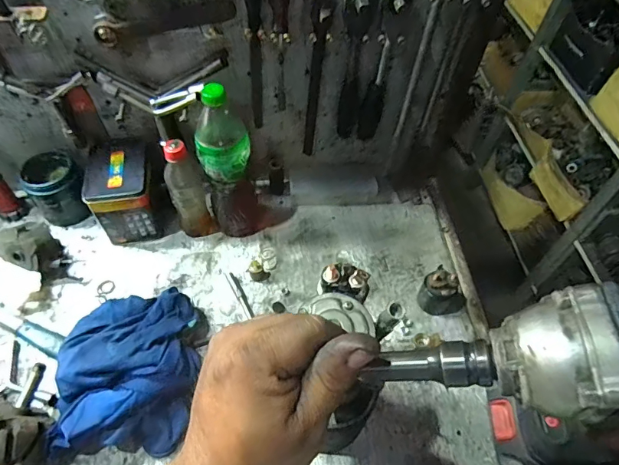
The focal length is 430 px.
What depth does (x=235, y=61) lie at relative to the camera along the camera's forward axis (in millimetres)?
636

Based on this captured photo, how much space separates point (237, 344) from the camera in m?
0.229

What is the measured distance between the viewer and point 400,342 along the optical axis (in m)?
0.654

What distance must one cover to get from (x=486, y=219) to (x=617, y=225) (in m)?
0.717

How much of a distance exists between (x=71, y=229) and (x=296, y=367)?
2.288 feet

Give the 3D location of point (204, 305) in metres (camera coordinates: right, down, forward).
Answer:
(-0.169, 0.118, 0.681)

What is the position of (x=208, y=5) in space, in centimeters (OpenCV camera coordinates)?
(-13.2, -29.2, 56.5)

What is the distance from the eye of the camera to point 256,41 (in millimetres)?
600

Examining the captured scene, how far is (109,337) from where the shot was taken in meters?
0.570

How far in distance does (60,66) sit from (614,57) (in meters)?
1.479

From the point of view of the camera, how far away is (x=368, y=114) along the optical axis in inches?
28.57

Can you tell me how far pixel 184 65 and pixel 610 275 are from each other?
1.389 meters

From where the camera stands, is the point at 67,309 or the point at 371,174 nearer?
the point at 67,309

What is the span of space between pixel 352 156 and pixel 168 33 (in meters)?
0.360

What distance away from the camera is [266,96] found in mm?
687

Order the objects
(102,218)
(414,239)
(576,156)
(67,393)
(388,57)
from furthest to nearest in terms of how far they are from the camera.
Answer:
(576,156), (414,239), (102,218), (388,57), (67,393)

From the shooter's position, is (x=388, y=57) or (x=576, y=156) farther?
(x=576, y=156)

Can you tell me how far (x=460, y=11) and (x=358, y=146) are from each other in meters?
0.261

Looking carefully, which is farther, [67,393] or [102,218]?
[102,218]

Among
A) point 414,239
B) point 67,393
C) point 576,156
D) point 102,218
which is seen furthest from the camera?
point 576,156

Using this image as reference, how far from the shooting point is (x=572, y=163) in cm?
147.4

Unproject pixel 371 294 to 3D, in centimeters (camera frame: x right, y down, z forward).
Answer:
(10.1, 10.2, 70.9)

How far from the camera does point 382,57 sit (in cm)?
63.7
